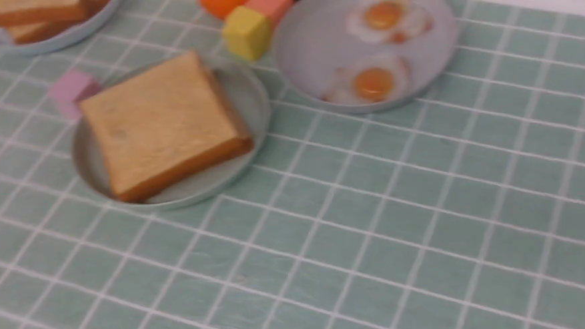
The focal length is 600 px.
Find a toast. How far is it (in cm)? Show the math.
Pixel: (169, 127)
Edges: (102, 156), (226, 97)
Apparent span = √((226 − 102)² + (156 − 97)²) = 137 px
True span ≈ 12.0 cm
Distance from the camera = focal length × true span / apparent span = 600 × 12.0 / 137 = 52.6 cm
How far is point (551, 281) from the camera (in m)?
0.472
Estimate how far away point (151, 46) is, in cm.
66.8
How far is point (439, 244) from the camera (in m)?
0.500
